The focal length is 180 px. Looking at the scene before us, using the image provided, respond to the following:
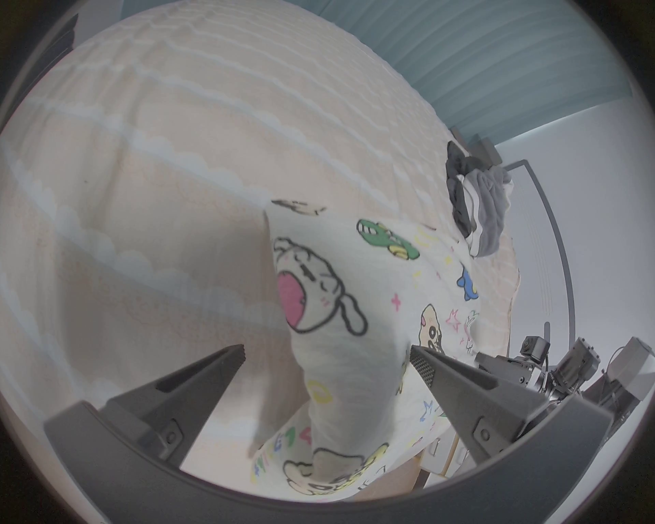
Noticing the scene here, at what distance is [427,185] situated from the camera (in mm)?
295

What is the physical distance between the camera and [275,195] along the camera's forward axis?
12.4 cm

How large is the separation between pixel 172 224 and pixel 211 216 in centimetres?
2.4

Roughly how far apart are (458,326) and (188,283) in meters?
0.21

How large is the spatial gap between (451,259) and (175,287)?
8.26 inches

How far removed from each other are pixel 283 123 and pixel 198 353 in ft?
0.64

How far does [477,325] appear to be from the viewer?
13.58 inches

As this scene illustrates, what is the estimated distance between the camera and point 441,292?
124mm

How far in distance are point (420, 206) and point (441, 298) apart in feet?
0.60

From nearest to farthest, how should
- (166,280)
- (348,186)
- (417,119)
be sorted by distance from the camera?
(166,280) → (348,186) → (417,119)

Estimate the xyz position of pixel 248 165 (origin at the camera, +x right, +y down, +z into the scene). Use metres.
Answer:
(-0.057, -0.070, 0.112)

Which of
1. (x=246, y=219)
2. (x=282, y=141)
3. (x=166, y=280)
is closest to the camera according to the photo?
(x=166, y=280)

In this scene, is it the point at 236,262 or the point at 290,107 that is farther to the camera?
the point at 290,107

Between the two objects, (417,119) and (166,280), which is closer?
(166,280)

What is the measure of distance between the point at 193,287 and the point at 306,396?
4.03 inches

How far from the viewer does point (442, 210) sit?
0.31m

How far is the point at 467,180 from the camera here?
370 mm

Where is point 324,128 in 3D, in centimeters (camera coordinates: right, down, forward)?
(-0.2, -15.0, 16.9)

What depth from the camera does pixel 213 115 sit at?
0.10 metres

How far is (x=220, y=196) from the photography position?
0.326 feet

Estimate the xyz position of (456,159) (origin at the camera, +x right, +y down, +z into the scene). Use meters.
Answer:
(0.460, -0.364, 0.484)

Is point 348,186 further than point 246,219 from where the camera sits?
Yes

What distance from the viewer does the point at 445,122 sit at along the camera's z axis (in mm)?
1038
